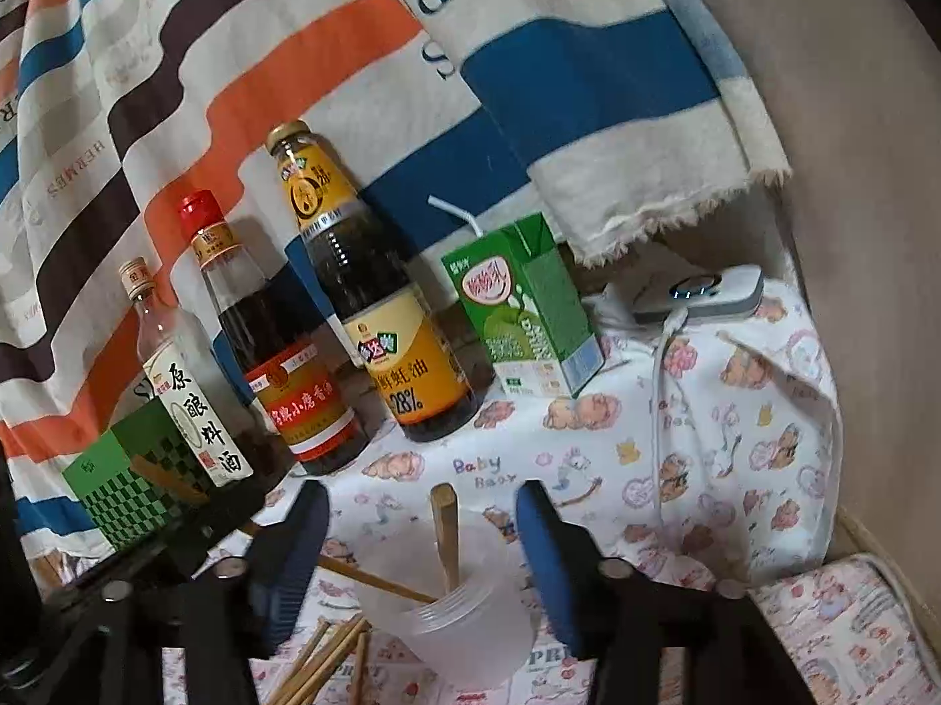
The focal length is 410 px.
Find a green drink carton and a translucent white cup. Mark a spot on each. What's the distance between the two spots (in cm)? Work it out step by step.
Green drink carton: pixel (514, 286), depth ~ 22.5 cm
Translucent white cup: pixel (477, 634), depth ~ 20.2 cm
Offset in the image plane ~ 20.1 cm
Depth offset = 22.5 - 20.2 = 2.3 cm
Distance = sqrt(offset in the image plane**2 + depth offset**2) = sqrt(20.1**2 + 2.3**2) = 20.2 cm
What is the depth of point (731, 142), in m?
0.148
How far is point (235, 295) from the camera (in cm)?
29.0
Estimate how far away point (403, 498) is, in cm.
27.9
